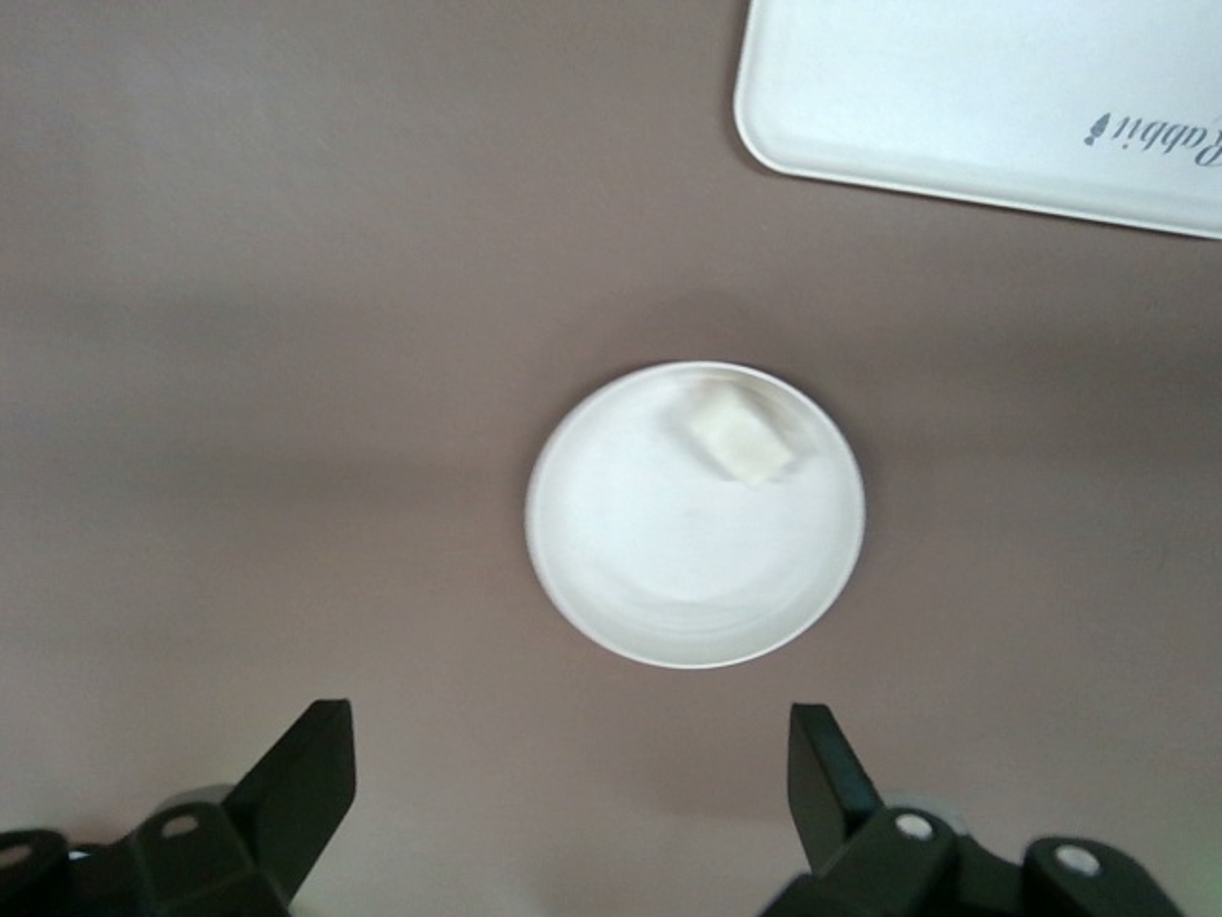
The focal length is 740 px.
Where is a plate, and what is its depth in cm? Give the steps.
Pixel: (697, 497)
Opposite edges: (526, 514), (863, 514)
Size in pixels = 863 - 526 = 337 px
Physical size ~ 20.3 cm
Distance = focal length * physical size / size in pixels = 740 * 20.3 / 337 = 44.6 cm
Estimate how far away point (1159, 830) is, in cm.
53.5
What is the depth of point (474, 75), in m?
0.387
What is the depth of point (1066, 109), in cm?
37.9
